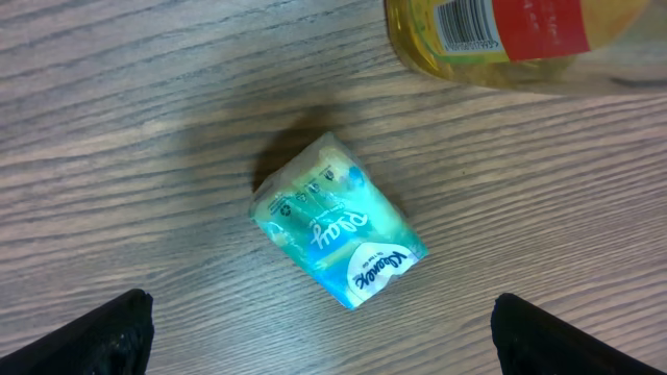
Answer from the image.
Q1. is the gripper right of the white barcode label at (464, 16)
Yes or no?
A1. No

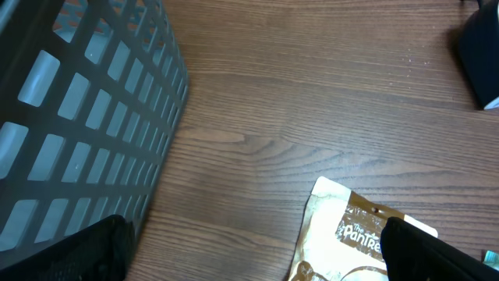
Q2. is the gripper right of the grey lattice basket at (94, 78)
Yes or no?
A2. Yes

